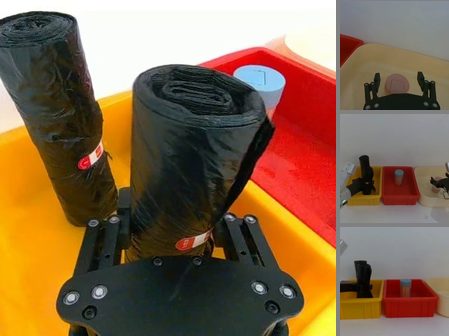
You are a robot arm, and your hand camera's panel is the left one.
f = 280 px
1. Range to pixel x=99, y=197? Round it. Say it as you would aloud.
twenty-two centimetres
2. Report the depth value at pixel x=37, y=125. Round it. Say it as you would aloud.
sixteen centimetres
3. how far behind pixel x=253, y=319, depth-wise, is pixel x=220, y=41? Round it. Say it as you would aloud.
twenty-two centimetres
4. Which is the closer of the two, pixel x=33, y=251 or pixel x=103, y=297?
pixel x=103, y=297
5. How far away from the viewer does pixel x=23, y=194 sit? Round it. Say it as you would aloud.
twenty-five centimetres
6. how far apart pixel x=253, y=319 and pixel x=99, y=197
Round it. Say it as you would aloud.
sixteen centimetres
